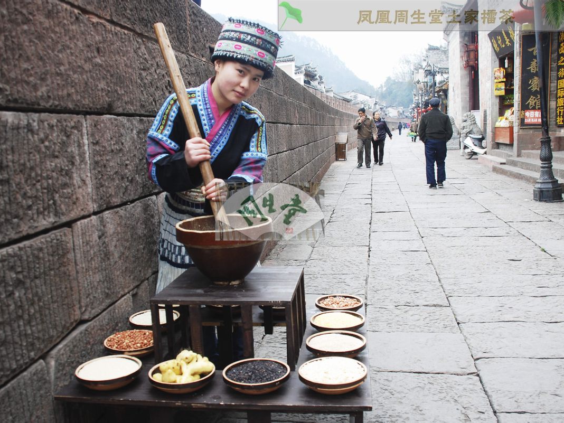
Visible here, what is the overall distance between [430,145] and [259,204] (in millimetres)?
7718

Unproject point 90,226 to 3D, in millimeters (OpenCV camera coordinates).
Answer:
(-865, 67, 2320)

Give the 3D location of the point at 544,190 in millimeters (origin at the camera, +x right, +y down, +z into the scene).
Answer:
(4509, -354, 9008)

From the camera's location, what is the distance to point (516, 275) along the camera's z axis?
500 cm

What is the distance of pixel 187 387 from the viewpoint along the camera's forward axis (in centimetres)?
204

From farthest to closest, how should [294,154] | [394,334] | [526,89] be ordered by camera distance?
[526,89], [294,154], [394,334]

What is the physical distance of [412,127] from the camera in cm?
4635

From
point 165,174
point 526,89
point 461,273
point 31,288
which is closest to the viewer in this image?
point 31,288

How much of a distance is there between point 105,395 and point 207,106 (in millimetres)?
1422

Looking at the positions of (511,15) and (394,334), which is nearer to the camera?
(394,334)

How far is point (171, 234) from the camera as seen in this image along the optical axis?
2.77 m

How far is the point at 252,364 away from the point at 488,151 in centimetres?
1759

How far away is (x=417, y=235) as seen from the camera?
274 inches

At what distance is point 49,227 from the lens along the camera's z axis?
79.2 inches

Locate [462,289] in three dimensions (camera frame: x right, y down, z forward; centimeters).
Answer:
(161, 70, 468)

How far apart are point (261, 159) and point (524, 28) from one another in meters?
13.9

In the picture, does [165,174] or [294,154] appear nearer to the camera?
[165,174]

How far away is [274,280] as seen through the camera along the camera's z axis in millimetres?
2512

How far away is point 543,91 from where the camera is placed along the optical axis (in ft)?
28.5

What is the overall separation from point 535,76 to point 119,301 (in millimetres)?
14425

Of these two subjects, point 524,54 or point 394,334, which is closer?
point 394,334

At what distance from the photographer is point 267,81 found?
6.40 metres

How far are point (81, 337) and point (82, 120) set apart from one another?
3.16ft
